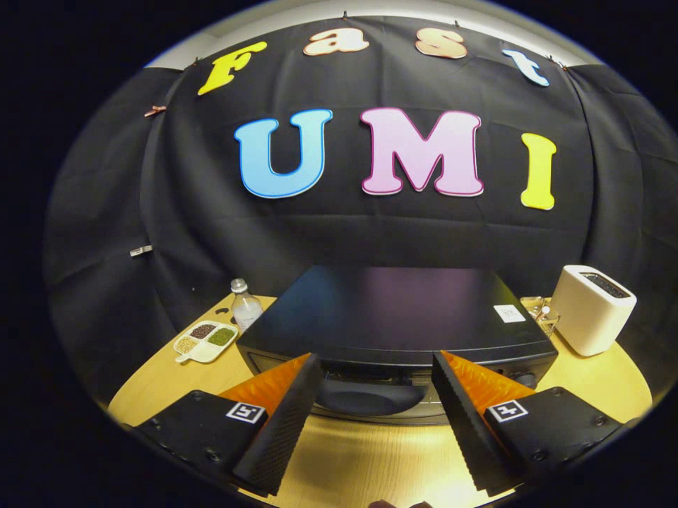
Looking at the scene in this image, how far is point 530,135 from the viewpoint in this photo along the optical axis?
1.526ft

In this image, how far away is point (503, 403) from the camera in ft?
0.173

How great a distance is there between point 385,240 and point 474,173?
36.1 cm

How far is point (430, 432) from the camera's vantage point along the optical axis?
7.78 inches

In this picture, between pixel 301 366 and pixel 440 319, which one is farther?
pixel 440 319

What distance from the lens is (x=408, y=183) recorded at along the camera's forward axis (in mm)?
615

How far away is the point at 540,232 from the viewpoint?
0.554 metres

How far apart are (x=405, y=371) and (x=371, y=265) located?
1.777ft

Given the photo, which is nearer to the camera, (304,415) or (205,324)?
(304,415)

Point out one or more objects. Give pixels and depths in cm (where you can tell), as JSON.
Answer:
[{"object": "oven", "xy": [397, 314], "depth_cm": 23.4}, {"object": "small white sticker", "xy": [509, 313], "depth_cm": 19.9}, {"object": "clear bottle", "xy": [245, 305]}]

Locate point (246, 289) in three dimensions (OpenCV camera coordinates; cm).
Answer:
(-16.1, 6.7, 37.1)

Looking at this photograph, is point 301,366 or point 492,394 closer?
point 492,394

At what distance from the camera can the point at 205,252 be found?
737mm

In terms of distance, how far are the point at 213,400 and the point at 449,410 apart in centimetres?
11.2

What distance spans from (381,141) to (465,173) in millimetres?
269

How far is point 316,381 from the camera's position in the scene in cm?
12.5

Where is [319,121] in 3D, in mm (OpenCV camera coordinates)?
(-77, -461, 593)

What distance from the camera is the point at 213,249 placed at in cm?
72.7
